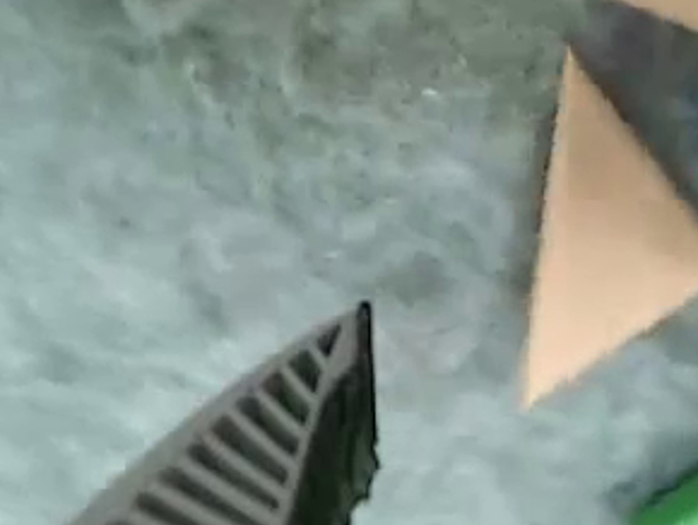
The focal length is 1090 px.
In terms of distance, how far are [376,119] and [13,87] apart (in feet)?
0.15

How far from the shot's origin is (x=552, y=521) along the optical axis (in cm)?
16.6

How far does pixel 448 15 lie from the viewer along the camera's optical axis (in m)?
0.13

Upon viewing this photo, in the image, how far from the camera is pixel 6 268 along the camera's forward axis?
0.16 meters

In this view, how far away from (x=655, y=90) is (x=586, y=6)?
14mm

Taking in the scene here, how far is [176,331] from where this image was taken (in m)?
0.16

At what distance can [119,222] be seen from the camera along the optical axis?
6.05 inches

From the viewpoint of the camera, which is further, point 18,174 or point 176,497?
point 18,174

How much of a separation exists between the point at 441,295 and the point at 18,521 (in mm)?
81

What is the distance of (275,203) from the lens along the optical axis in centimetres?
14.9

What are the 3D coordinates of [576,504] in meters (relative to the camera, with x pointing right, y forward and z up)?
(0.034, 0.164, -0.036)

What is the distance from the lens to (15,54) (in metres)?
0.14

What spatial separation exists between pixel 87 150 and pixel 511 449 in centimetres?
7.3

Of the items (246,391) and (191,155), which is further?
(191,155)

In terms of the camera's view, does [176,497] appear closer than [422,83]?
Yes

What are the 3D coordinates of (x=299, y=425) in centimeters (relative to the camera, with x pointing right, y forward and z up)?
(-0.5, 10.7, -1.5)

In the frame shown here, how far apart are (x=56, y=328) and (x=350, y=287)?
0.04 metres

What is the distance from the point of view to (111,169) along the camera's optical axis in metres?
0.15

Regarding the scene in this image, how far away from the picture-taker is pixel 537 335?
0.14 m

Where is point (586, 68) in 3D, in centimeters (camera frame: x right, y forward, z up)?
(3.0, 13.3, 2.4)
